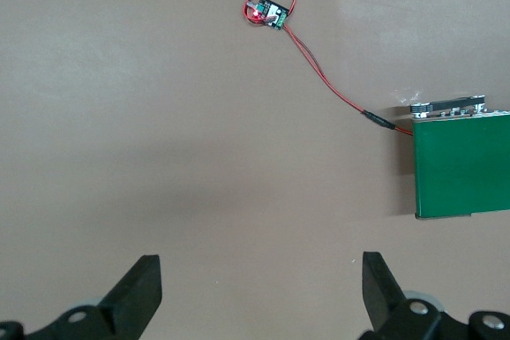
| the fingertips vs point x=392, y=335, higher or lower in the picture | higher |
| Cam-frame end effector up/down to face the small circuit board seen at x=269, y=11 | up |
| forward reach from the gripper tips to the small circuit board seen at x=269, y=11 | 389 millimeters |
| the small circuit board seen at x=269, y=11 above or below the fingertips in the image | above |
